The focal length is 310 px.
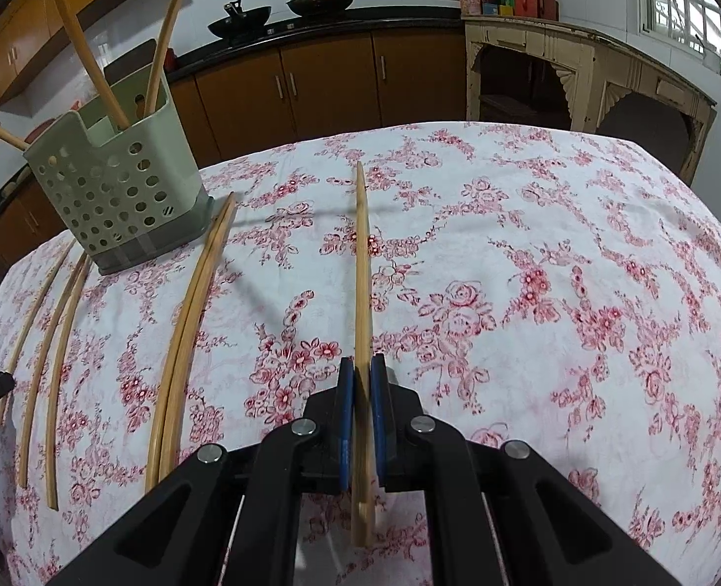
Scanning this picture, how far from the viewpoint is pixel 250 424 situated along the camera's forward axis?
0.392 feet

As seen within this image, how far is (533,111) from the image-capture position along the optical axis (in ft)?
2.705

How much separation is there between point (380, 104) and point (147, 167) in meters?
1.262

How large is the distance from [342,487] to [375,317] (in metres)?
0.093

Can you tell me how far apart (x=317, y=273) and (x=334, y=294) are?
19 millimetres

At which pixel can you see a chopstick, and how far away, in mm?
[362,276], 163 mm

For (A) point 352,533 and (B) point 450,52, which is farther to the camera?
(B) point 450,52

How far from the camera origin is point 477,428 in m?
0.108

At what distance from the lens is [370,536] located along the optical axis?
0.085 meters

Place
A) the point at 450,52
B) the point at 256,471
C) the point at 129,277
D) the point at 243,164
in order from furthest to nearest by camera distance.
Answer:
the point at 450,52 > the point at 243,164 > the point at 129,277 > the point at 256,471

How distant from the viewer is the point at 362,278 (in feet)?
0.534

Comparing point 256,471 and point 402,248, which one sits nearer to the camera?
point 256,471

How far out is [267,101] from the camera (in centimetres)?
106.8

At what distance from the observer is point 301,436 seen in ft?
0.246

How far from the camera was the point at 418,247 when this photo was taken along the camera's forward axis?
17.9cm

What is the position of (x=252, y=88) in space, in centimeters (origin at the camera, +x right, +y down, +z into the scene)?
(-45.4, -85.4, 100.8)

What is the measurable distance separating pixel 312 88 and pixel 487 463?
1.362 meters

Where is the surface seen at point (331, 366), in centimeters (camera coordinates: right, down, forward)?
(-1.3, 3.3, 13.5)
